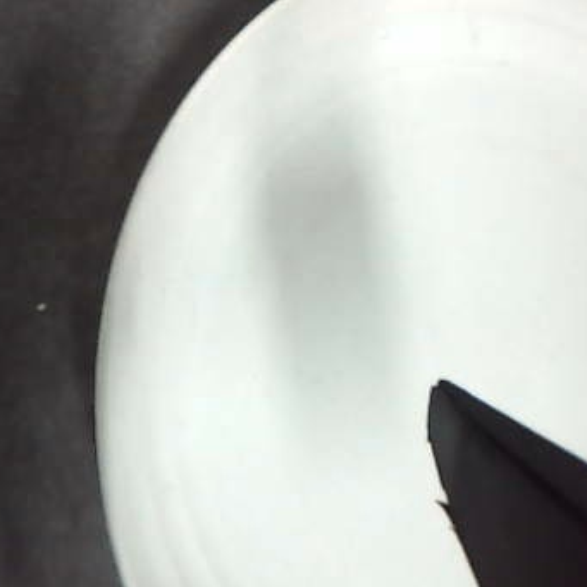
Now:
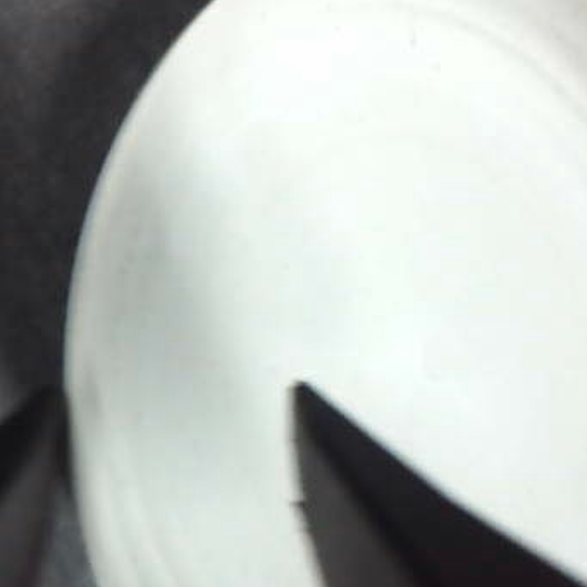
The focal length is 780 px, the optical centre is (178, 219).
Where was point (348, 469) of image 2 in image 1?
on the gripper
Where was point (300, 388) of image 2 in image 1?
on the gripper
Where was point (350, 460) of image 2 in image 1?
on the gripper
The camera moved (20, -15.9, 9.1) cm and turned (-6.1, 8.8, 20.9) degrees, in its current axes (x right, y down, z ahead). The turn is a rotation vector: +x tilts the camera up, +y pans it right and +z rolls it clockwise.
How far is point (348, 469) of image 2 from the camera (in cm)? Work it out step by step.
In image 1: it moves with the camera, so can't triangulate
Estimated depth ~ 9.2 cm
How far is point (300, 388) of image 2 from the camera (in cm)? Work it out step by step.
In image 1: it moves with the camera, so can't triangulate
Estimated depth ~ 11.9 cm
